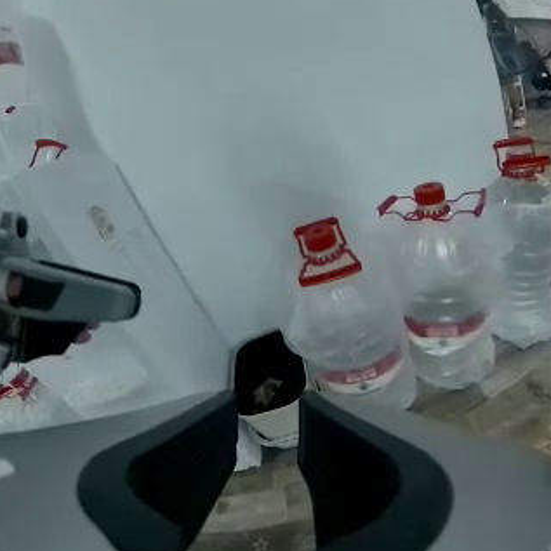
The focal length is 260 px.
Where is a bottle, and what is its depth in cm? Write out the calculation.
Location: (346, 320)
Edge pixels: (286, 340), (394, 304)
Apparent span = √((394 − 286)² + (340 − 304)²) = 114 px
Physical span ≈ 22.3 cm
Depth = focal length × physical span / apparent span = 260 × 22.3 / 114 = 50.9 cm
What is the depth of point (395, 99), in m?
0.516
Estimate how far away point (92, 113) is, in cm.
46.5
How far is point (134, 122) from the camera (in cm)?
49.0
